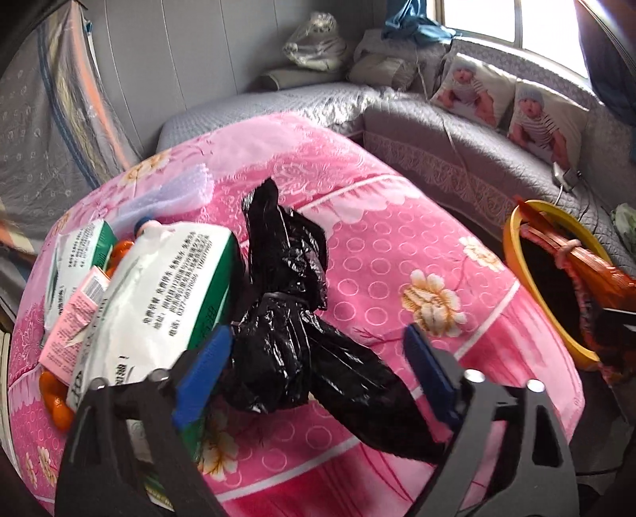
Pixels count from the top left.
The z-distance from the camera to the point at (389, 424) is 75 millimetres.
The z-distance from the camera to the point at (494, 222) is 656 millimetres.
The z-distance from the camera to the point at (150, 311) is 105 millimetres.
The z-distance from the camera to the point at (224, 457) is 99 millimetres.
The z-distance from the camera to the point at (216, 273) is 142 millimetres.
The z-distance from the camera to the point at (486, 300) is 149 millimetres.
